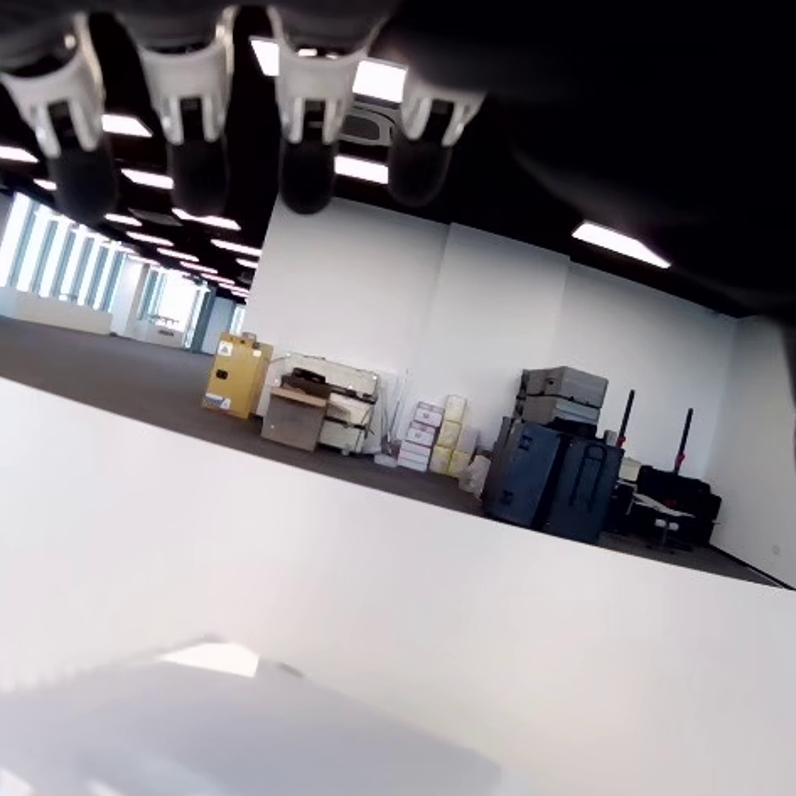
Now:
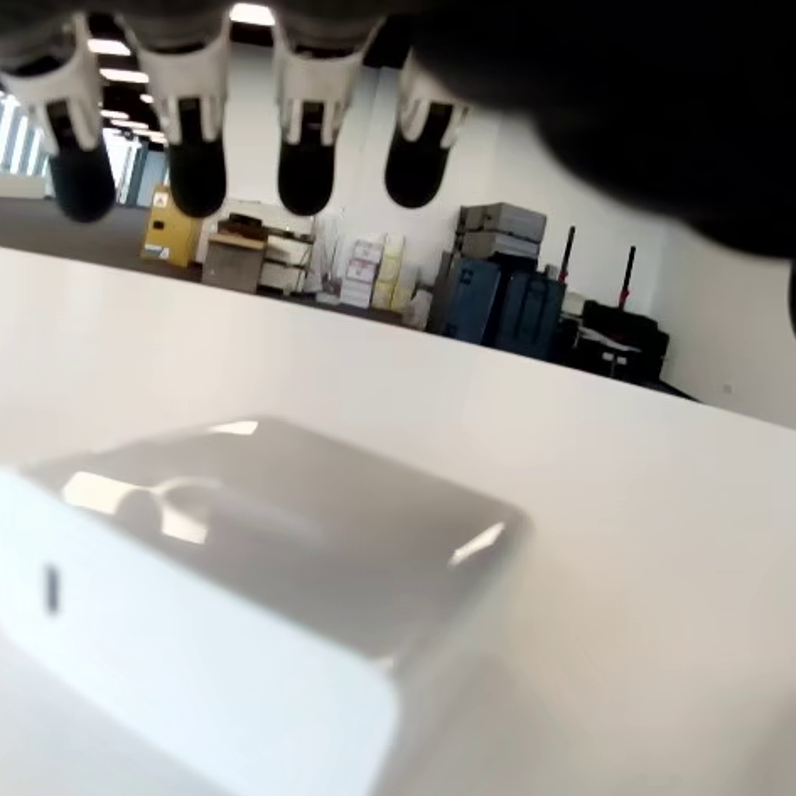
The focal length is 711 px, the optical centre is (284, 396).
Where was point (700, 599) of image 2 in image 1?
out of view
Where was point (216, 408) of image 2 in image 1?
[277, 625]
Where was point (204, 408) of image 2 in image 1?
[264, 624]
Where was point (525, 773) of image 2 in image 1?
out of view
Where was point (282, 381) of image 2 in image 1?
[350, 588]
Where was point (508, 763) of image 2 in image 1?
out of view
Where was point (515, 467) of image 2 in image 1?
[598, 694]
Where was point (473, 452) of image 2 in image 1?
[554, 678]
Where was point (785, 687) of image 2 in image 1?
out of view
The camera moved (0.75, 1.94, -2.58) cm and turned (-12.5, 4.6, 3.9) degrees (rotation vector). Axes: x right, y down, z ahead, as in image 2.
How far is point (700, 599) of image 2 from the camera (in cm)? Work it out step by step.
Match in image 1: out of view, so can't triangulate
Depth by eye ≈ 15.2 cm
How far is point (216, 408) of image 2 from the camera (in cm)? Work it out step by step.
Match in image 1: (277, 625)
Lens distortion: too large to triangulate
Depth by eye ≈ 24.3 cm
